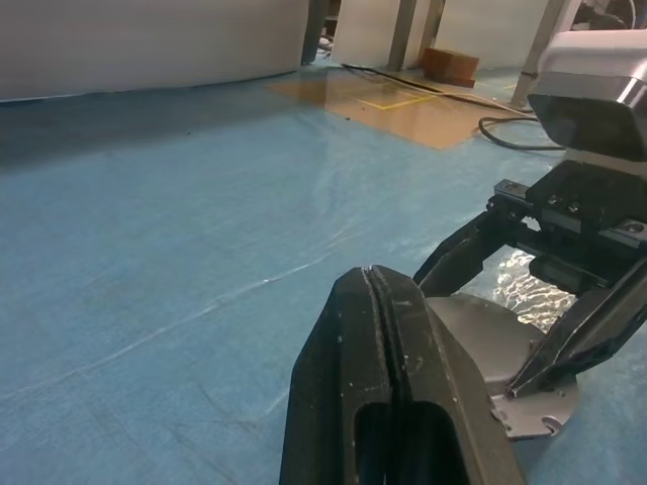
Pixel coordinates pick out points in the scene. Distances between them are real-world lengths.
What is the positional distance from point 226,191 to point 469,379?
1.061 ft

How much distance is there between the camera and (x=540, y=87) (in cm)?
15.8

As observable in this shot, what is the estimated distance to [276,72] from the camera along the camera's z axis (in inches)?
31.23

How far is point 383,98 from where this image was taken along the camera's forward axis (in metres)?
0.751

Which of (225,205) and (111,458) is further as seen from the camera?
(225,205)

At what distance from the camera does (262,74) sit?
2.503ft

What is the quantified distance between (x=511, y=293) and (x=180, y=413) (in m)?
0.219

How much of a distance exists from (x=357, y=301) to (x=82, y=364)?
17.3cm

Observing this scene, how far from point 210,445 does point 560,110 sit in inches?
7.78

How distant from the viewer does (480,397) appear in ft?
0.205

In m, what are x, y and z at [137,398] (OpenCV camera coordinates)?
(-0.084, 0.069, 0.178)

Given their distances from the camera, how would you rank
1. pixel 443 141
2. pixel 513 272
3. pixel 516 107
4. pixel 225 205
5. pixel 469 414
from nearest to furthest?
1. pixel 469 414
2. pixel 513 272
3. pixel 225 205
4. pixel 443 141
5. pixel 516 107

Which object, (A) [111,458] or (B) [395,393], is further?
(A) [111,458]

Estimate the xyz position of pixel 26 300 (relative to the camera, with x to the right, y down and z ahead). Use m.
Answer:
(-0.169, 0.031, 0.222)

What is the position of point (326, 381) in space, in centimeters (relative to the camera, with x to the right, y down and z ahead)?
(0.0, 2.2, 6.5)

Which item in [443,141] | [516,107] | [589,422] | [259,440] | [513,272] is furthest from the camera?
[516,107]

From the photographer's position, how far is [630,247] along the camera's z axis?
162 millimetres

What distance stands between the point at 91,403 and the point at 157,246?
0.126 m

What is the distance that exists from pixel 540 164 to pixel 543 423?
1.538 ft

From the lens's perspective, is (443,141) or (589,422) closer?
(589,422)

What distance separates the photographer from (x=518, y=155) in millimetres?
551

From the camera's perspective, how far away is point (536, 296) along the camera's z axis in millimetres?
270

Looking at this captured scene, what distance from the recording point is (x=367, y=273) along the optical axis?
0.094 m
